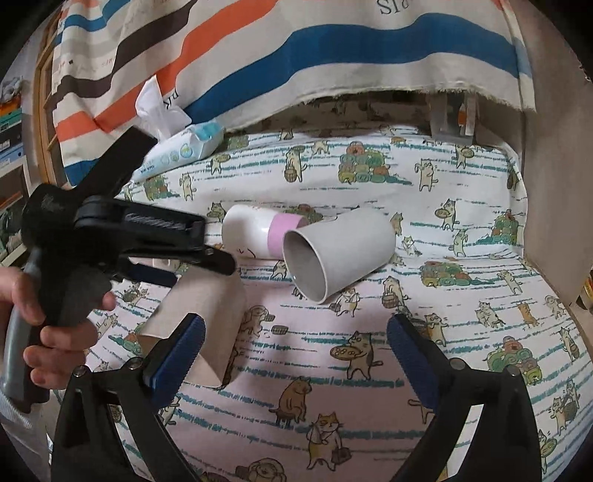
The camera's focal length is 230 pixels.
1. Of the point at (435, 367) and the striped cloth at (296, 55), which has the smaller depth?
The point at (435, 367).
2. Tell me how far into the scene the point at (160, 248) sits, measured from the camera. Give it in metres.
0.13 metres.
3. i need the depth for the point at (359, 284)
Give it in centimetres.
26 centimetres.
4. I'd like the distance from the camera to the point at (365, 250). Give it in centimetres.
22 centimetres.
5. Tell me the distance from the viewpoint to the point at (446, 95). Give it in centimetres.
21 centimetres.
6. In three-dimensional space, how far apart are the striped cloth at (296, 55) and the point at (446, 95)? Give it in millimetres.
218 millimetres.
